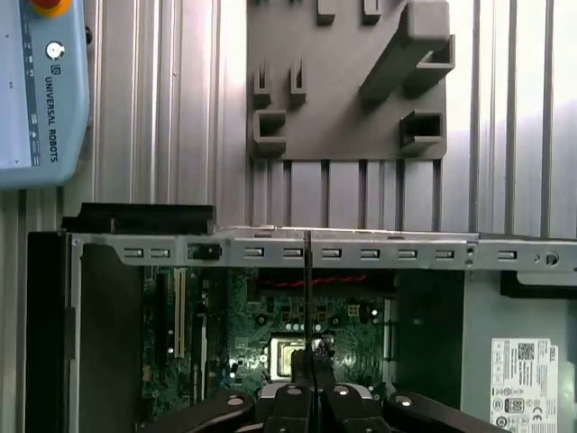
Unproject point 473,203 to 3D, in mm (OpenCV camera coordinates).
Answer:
(198, -19, 377)

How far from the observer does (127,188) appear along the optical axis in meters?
0.37

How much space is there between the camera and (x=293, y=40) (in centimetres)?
36.8

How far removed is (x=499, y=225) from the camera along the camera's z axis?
37.8cm

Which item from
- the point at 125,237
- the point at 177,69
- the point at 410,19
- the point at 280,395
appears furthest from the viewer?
the point at 177,69

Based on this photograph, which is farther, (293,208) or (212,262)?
(293,208)

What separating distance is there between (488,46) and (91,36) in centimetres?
41.0

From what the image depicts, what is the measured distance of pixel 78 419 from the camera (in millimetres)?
212

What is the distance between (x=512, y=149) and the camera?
378 millimetres

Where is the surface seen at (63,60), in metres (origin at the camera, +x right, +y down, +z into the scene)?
(-0.207, -0.148, 0.327)

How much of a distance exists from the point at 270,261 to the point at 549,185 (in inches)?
13.56

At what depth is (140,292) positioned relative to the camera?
35.5cm

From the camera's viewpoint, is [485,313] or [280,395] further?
[485,313]

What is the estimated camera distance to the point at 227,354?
35.8cm

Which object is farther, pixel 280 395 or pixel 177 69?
pixel 177 69

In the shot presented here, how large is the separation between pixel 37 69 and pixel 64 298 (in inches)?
9.70

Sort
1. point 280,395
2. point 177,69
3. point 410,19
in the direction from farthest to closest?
point 177,69 → point 410,19 → point 280,395

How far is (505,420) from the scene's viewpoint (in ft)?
0.73

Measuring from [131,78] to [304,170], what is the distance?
20.5 cm

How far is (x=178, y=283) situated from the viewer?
34.5 cm

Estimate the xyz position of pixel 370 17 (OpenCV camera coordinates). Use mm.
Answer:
(84, -207, 360)

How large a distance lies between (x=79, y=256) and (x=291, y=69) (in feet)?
0.83

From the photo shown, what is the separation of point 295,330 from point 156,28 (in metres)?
0.34
